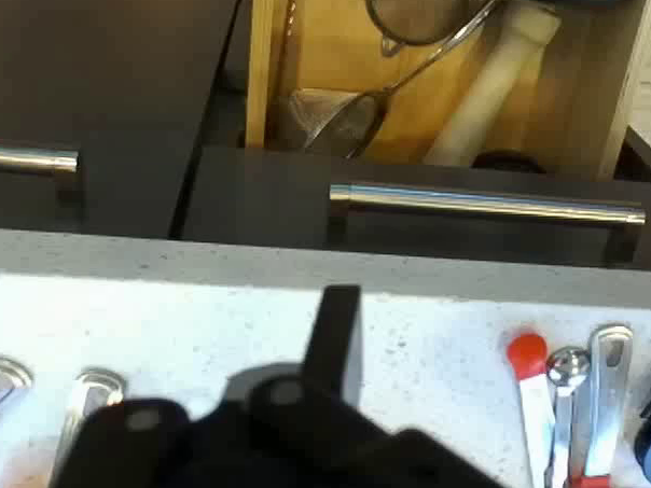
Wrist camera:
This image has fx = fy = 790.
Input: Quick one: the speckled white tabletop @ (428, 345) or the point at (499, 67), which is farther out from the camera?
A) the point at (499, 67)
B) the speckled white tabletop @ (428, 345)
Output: A
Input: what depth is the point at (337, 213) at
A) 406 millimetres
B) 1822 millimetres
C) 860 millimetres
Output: A
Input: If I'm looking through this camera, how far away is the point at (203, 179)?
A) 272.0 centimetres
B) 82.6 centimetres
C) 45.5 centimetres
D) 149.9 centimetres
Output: C
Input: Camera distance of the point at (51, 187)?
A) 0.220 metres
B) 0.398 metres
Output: B
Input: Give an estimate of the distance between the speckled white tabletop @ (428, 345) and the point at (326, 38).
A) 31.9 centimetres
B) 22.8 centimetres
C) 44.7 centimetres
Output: A
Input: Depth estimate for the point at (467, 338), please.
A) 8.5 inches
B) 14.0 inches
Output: B
